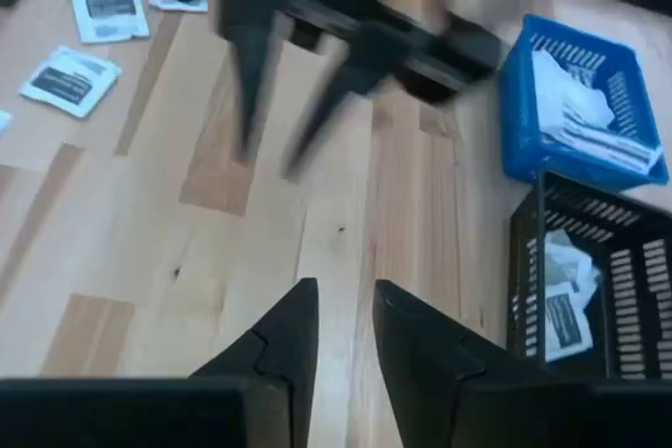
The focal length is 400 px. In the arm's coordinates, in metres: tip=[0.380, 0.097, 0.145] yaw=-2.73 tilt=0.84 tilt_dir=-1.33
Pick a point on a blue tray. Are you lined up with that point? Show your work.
Blue tray: at (569, 105)
Where the gripper would land, going straight down: (279, 368)
Error right in the image ~ 0.237 m
Error up in the image ~ 0.214 m
Image right, in the arm's axes = (cos(yaw), sin(yaw)) = (cos(-2.73), sin(-2.73)) = (-0.916, -0.400)
Image up, in the arm's axes = (-sin(yaw), cos(yaw)) = (0.400, -0.916)
Move = error right * image right + error up * image up = 0.237 * (-0.916, -0.400) + 0.214 * (0.400, -0.916) = (-0.131, -0.291) m
Goal = tip + move = (0.380, 0.097) + (-0.131, -0.291) = (0.249, -0.194) m
Distance to move = sqrt((-0.131)**2 + (-0.291)**2) = 0.319 m
Lined up (within 0.02 m)? 0.319 >= 0.02, so no
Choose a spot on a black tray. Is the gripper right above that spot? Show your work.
Black tray: at (622, 214)
Where the gripper would land, going straight down: (279, 368)
Error right in the image ~ 0.250 m
Error up in the image ~ 0.109 m
Image right, in the arm's axes = (cos(yaw), sin(yaw)) = (cos(-2.73), sin(-2.73)) = (-0.916, -0.400)
Image up, in the arm's axes = (-sin(yaw), cos(yaw)) = (0.400, -0.916)
Move = error right * image right + error up * image up = 0.250 * (-0.916, -0.400) + 0.109 * (0.400, -0.916) = (-0.185, -0.200) m
Goal = tip + move = (0.380, 0.097) + (-0.185, -0.200) = (0.195, -0.103) m
Distance to move = sqrt((-0.185)**2 + (-0.200)**2) = 0.272 m
Lined up (within 0.02 m)? 0.272 >= 0.02, so no
